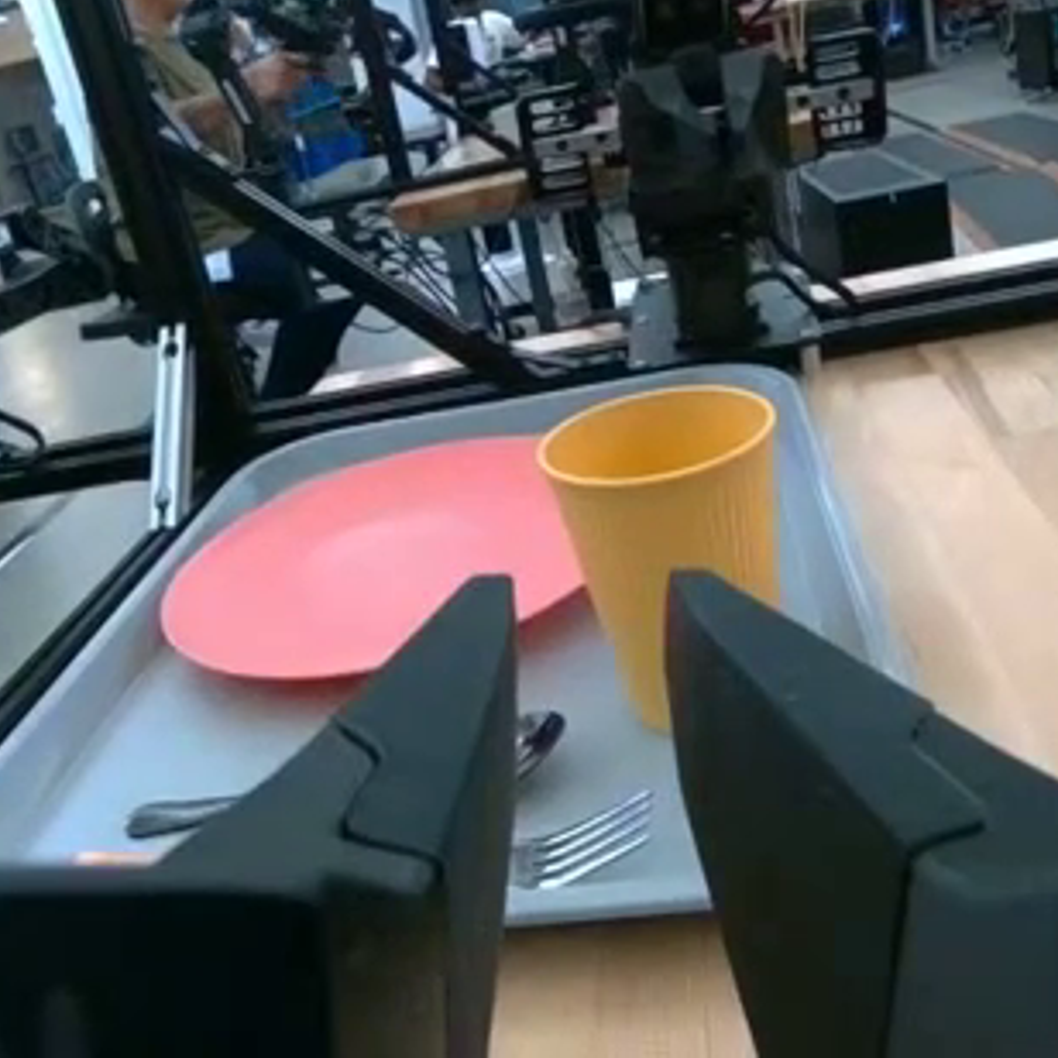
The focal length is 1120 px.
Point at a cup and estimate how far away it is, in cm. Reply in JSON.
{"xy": [654, 441], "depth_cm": 41.4}
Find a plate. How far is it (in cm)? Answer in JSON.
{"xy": [310, 589], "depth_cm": 57.5}
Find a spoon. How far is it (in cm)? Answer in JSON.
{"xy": [156, 819], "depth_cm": 42.0}
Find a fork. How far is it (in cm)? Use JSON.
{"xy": [554, 857], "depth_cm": 35.3}
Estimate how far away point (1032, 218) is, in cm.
320.2
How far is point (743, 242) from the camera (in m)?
0.728
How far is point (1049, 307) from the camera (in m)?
0.715
